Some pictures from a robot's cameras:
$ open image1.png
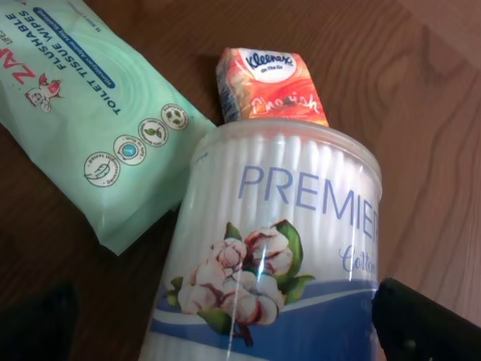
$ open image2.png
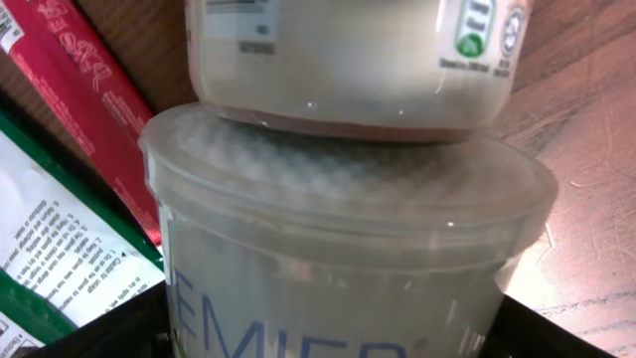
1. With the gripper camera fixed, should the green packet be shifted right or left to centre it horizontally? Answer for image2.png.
right
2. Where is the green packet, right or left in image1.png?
left
